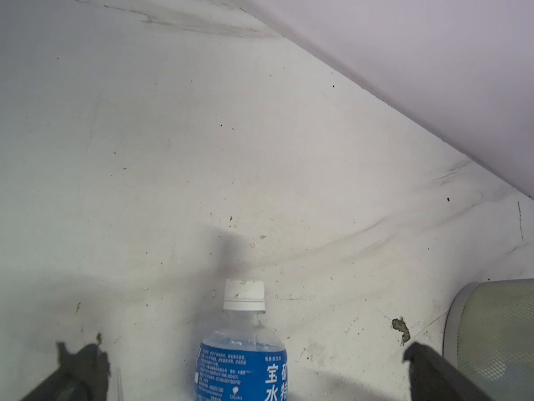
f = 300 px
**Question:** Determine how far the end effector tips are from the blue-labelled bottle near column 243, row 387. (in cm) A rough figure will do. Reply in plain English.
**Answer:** It measures 11 cm.

